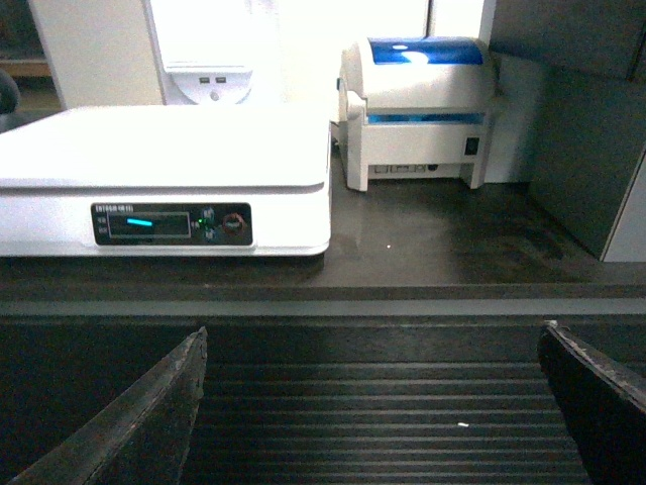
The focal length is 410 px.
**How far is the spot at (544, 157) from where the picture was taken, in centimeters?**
46.3

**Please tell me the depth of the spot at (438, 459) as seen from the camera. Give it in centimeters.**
44.3

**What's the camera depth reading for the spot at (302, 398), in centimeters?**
39.6

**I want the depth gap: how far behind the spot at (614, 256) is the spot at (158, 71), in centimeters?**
27.9

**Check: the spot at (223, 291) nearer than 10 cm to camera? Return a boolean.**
false

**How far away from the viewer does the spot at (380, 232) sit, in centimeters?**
42.2

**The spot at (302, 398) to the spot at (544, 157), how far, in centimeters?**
37.8

